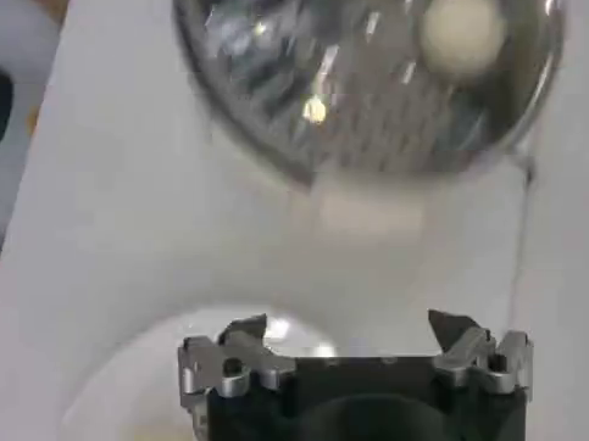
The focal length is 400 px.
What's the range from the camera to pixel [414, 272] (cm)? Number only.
48.6
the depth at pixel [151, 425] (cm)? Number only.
40.8
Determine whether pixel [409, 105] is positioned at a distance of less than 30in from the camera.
yes
